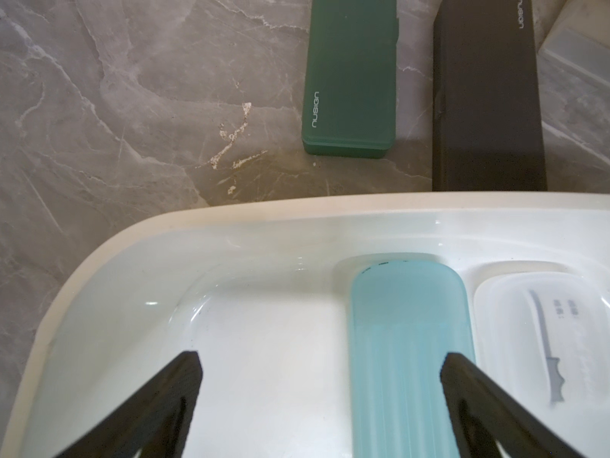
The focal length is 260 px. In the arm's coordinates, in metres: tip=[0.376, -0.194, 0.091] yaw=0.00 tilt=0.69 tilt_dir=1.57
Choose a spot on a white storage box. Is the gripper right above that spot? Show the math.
White storage box: pixel (266, 207)
Spot straight below the gripper: (317, 328)
Gap right in the image ≈ -0.022 m
Gap up in the image ≈ 0.060 m
Image right, in the arm's axes = (cos(yaw), sin(yaw)) = (cos(0.00), sin(0.00)) = (1.000, 0.000)
Image up, in the arm's axes = (-sin(yaw), cos(yaw)) = (0.000, 1.000)
Move = gap right * image right + gap up * image up = -0.022 * (1.000, 0.000) + 0.060 * (0.000, 1.000) = (-0.022, 0.060) m
New position = tip + move = (0.376, -0.194) + (-0.022, 0.060) = (0.354, -0.134) m
Distance to move = sqrt((-0.022)^2 + 0.060^2) = 0.064 m
Lined up (within 0.02 m)? 0.064 >= 0.02, so no
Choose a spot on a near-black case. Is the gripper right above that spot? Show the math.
Near-black case: pixel (487, 99)
Spot straight below the gripper: (317, 328)
Gap right in the image ≈ 0.126 m
Gap up in the image ≈ 0.152 m
Image right, in the arm's axes = (cos(yaw), sin(yaw)) = (cos(0.00), sin(0.00)) = (1.000, 0.000)
Image up, in the arm's axes = (-sin(yaw), cos(yaw)) = (0.000, 1.000)
Move = gap right * image right + gap up * image up = 0.126 * (1.000, 0.000) + 0.152 * (0.000, 1.000) = (0.126, 0.152) m
New position = tip + move = (0.376, -0.194) + (0.126, 0.152) = (0.502, -0.042) m
Distance to move = sqrt(0.126^2 + 0.152^2) = 0.197 m
Lined up (within 0.02 m)? 0.197 >= 0.02, so no
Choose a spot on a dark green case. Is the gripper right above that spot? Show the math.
Dark green case: pixel (351, 75)
Spot straight below the gripper: (317, 328)
Gap right in the image ≈ 0.027 m
Gap up in the image ≈ 0.172 m
Image right, in the arm's axes = (cos(yaw), sin(yaw)) = (cos(0.00), sin(0.00)) = (1.000, 0.000)
Image up, in the arm's axes = (-sin(yaw), cos(yaw)) = (0.000, 1.000)
Move = gap right * image right + gap up * image up = 0.027 * (1.000, 0.000) + 0.172 * (0.000, 1.000) = (0.027, 0.172) m
New position = tip + move = (0.376, -0.194) + (0.027, 0.172) = (0.403, -0.022) m
Distance to move = sqrt(0.027^2 + 0.172^2) = 0.174 m
Lined up (within 0.02 m)? 0.174 >= 0.02, so no
